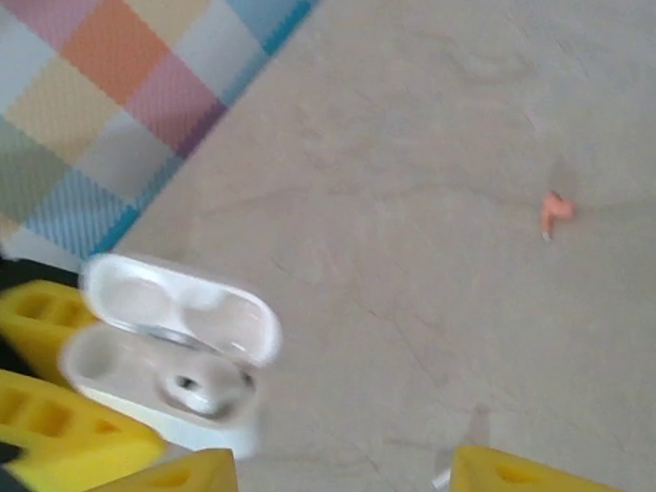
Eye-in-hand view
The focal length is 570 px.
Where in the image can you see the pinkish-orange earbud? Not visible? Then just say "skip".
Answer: 555,211
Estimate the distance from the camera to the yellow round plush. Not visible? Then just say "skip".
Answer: skip
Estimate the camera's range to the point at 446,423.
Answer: 0.358 m
